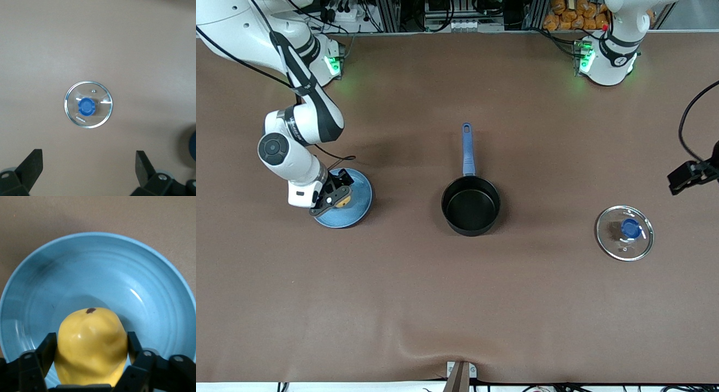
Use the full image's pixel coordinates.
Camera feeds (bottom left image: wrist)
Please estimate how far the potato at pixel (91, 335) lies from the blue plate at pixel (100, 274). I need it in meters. Approximately 0.063 meters.
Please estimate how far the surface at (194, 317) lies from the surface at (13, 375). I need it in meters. Approximately 0.146 meters.
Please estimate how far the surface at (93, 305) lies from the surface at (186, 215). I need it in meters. Approximately 0.132 meters.
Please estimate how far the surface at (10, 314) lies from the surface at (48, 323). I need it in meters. Approximately 0.040 meters.
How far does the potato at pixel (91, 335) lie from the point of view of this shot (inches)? Around 4.9 inches.
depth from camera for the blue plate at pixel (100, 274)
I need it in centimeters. Maybe 15.9 centimeters.
